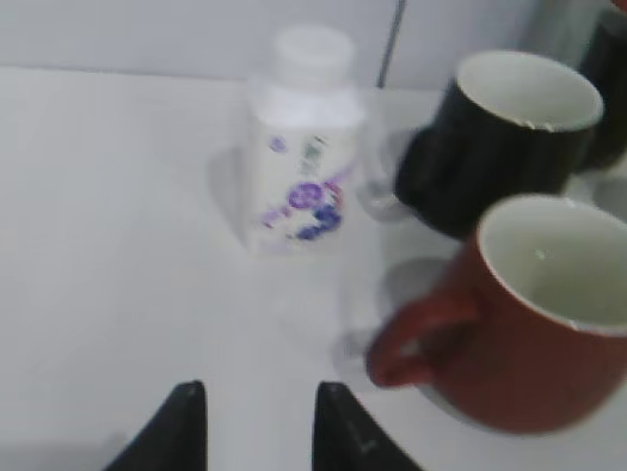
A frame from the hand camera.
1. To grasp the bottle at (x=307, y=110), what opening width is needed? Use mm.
Roughly 56 millimeters.
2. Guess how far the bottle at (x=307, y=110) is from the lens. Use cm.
That's 28.1 centimeters.
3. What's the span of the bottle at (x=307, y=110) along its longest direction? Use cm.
12.1 centimeters.
